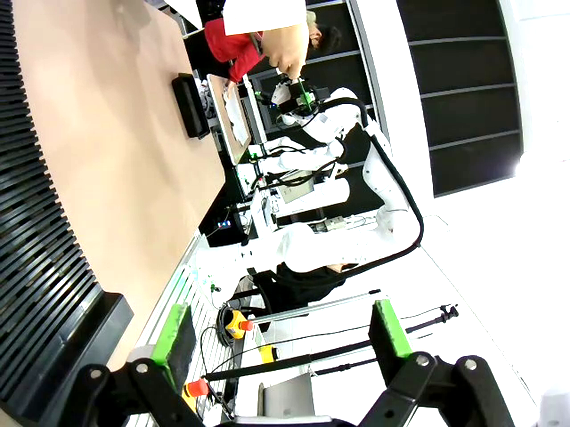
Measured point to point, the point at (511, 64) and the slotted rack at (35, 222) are 6.4 m apart.
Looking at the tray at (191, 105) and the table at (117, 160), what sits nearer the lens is the table.
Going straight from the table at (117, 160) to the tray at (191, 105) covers 0.4 m.
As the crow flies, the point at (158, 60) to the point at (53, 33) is 0.4 m.
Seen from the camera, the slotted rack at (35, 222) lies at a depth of 0.2 m.
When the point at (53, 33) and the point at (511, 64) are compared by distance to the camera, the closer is the point at (53, 33).
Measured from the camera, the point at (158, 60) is 0.7 m away.
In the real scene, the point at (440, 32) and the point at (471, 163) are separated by 2.3 m, point to point.
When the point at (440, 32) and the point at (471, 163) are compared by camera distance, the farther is the point at (471, 163).
